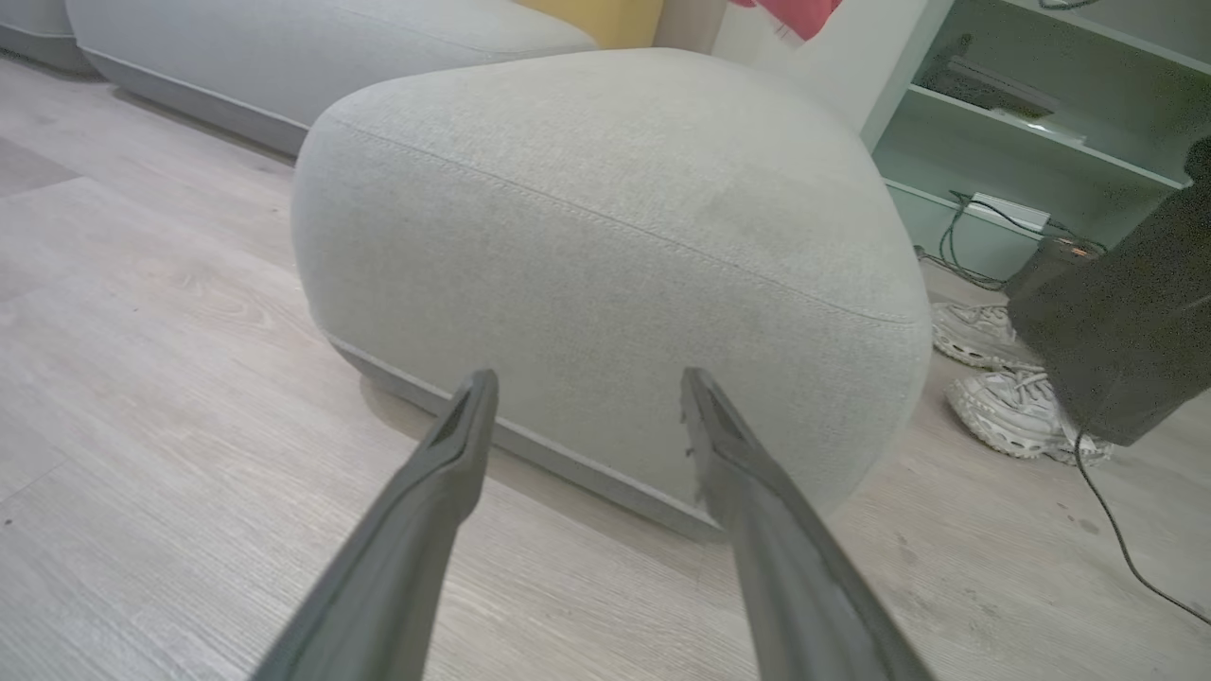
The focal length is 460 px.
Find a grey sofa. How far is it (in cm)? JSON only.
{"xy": [283, 58], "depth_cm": 86.3}
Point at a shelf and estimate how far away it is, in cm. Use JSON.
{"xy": [1108, 164], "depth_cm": 117.1}
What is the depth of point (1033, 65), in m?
1.206
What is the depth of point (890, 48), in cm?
125.1
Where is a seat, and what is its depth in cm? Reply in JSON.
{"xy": [606, 217], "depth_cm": 34.4}
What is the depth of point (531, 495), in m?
0.536
